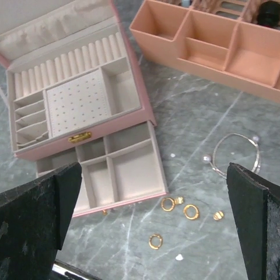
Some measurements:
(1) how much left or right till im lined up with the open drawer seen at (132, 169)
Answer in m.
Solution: Left 0.046 meters
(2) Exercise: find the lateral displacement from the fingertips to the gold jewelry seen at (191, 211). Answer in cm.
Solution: Right 5.1 centimeters
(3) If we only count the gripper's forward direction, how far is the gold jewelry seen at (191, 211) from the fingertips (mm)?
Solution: 87 millimeters
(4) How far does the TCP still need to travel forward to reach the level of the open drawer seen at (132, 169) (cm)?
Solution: 15.6 centimeters
